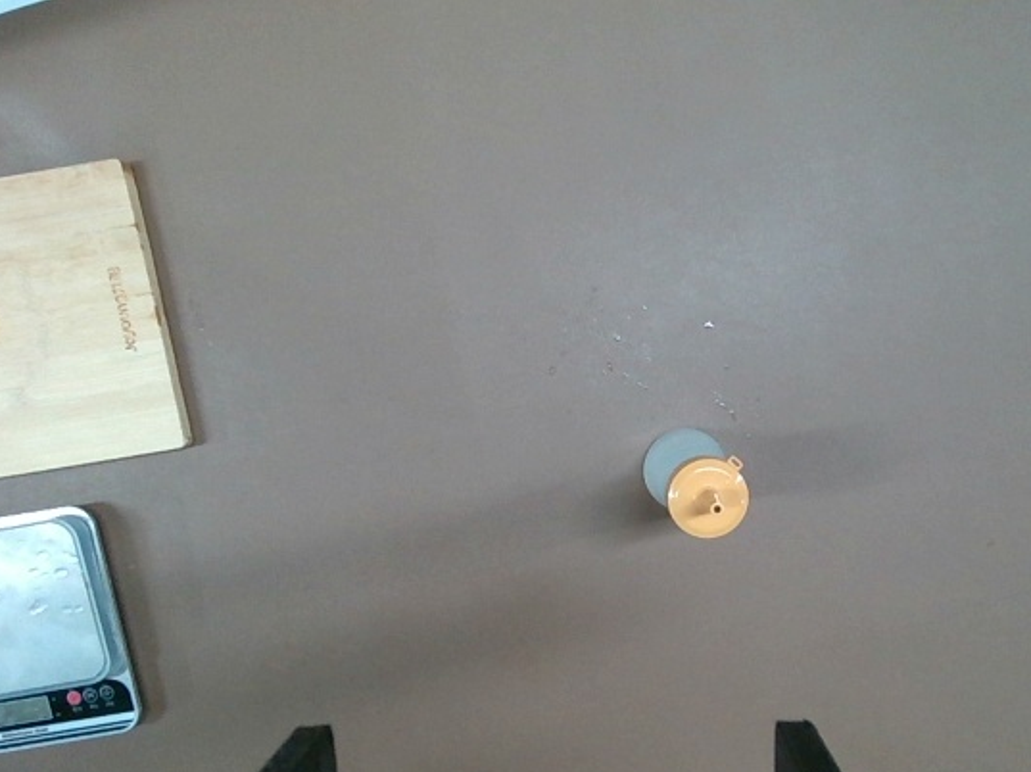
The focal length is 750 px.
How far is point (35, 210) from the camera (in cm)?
60.6
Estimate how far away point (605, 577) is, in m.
0.655
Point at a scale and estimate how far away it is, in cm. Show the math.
Position in the image: (62, 684)
Opposite edges: (31, 513), (66, 740)
Span in pixels = √((66 − 31)² + (740 − 513)²) = 230 px
Physical span ≈ 20.5 cm
Depth = focal length × physical span ÷ span in pixels = 750 × 20.5 ÷ 230 = 66.8 cm
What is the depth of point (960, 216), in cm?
61.9
